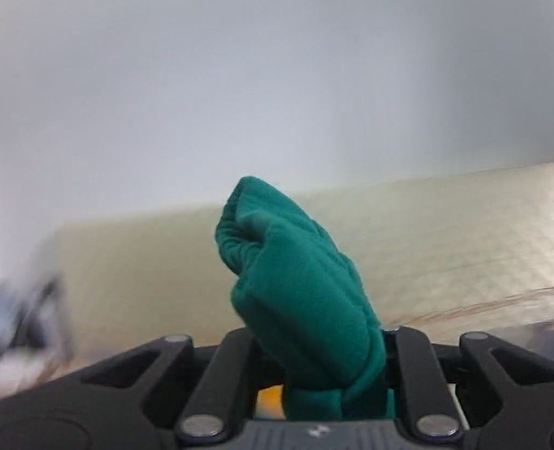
The spot at (408, 145) appears at a camera distance of 3.8 feet.
The spot at (216, 190) appears at a camera distance of 4.2 feet.
The spot at (105, 278) appears at a camera distance of 4.1 feet.
The spot at (180, 115) appears at a camera distance of 4.3 feet.
The spot at (499, 14) appears at a camera distance of 3.6 feet.
The spot at (514, 176) appears at a camera distance of 3.4 feet.
